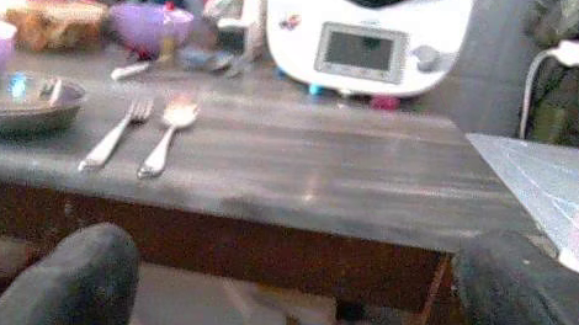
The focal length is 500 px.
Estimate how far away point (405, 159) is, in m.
0.487
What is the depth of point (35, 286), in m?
0.070
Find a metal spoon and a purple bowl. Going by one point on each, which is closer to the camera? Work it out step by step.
Metal spoon: at (179, 116), depth ≈ 50.4 cm
Purple bowl: at (141, 25), depth ≈ 79.1 cm
Comparison: 50.4 < 79.1
Answer: metal spoon
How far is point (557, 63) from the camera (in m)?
0.799
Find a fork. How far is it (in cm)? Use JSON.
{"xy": [141, 107], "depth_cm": 52.9}
